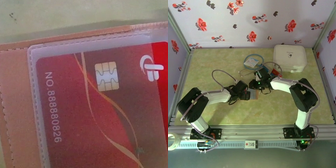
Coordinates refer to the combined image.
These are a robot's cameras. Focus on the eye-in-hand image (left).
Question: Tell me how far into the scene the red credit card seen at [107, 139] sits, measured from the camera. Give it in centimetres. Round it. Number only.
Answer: 9

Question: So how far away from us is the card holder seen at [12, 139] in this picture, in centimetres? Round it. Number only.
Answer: 9

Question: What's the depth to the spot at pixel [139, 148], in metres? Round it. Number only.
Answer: 0.09

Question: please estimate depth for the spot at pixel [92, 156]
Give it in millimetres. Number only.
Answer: 91

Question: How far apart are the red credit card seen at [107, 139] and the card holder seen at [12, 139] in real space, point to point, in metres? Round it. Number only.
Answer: 0.04

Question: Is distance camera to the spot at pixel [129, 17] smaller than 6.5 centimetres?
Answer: No.

